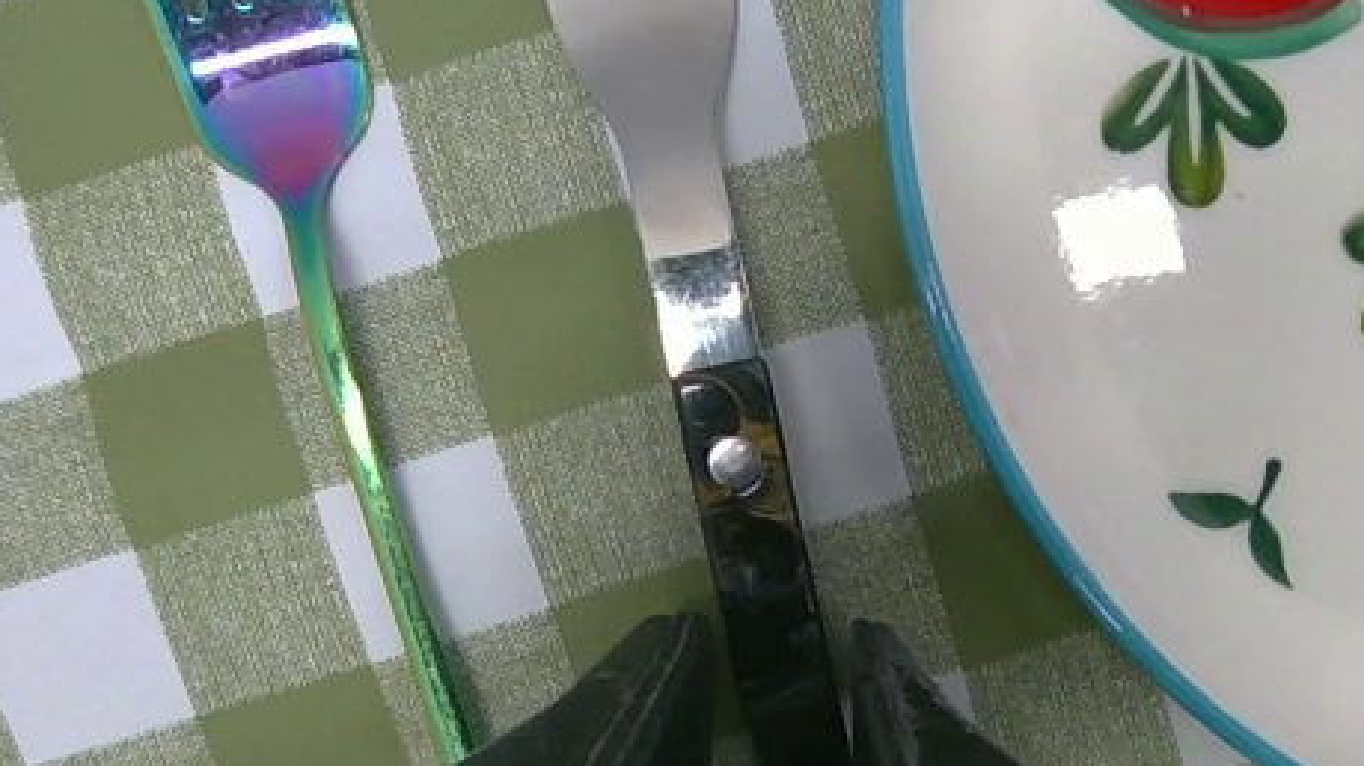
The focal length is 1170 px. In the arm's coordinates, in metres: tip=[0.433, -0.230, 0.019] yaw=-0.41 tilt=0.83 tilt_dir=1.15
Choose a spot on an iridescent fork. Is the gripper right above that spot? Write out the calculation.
Iridescent fork: pixel (254, 19)
Where the gripper would land: (776, 632)
Error right in the picture ≈ -0.065 m
Error up in the picture ≈ 0.077 m
Picture right, in the arm's axes = (cos(yaw), sin(yaw)) = (cos(-0.41), sin(-0.41)) = (0.917, -0.399)
Picture up, in the arm's axes = (-sin(yaw), cos(yaw)) = (0.399, 0.917)
Move = error right × picture right + error up × picture up = -0.065 × (0.917, -0.399) + 0.077 × (0.399, 0.917) = (-0.029, 0.097) m
New position = tip + move = (0.433, -0.230) + (-0.029, 0.097) = (0.404, -0.133) m
Distance to move = √((-0.029)² + 0.097²) = 0.101 m
Lined up (within 0.02 m)? 0.101 ≥ 0.02, so no
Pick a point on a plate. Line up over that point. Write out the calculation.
Plate: pixel (1317, 108)
Where the gripper would land: (776, 632)
Error right in the picture ≈ 0.067 m
Error up in the picture ≈ 0.065 m
Picture right, in the arm's axes = (cos(yaw), sin(yaw)) = (cos(-0.41), sin(-0.41)) = (0.917, -0.399)
Picture up, in the arm's axes = (-sin(yaw), cos(yaw)) = (0.399, 0.917)
Move = error right × picture right + error up × picture up = 0.067 × (0.917, -0.399) + 0.065 × (0.399, 0.917) = (0.087, 0.033) m
New position = tip + move = (0.433, -0.230) + (0.087, 0.033) = (0.520, -0.197) m
Distance to move = √(0.087² + 0.033²) = 0.093 m
Lined up to begin with (within 0.02 m)? 0.093 ≥ 0.02, so no
